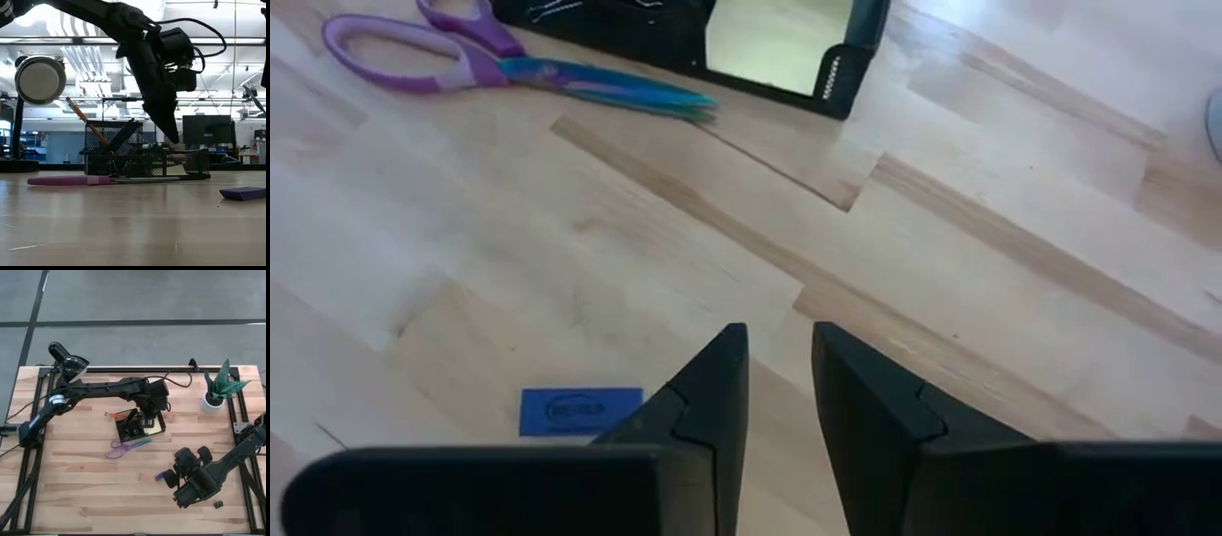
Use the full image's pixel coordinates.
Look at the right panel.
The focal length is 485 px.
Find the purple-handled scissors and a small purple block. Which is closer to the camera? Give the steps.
Purple-handled scissors: at (494, 55), depth ≈ 26.2 cm
Small purple block: at (580, 410), depth ≈ 20.9 cm
Depths: 20.9 < 26.2
Closer to the camera: small purple block
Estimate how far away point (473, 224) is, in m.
0.234
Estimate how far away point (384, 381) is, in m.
0.211
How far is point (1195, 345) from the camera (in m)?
0.240
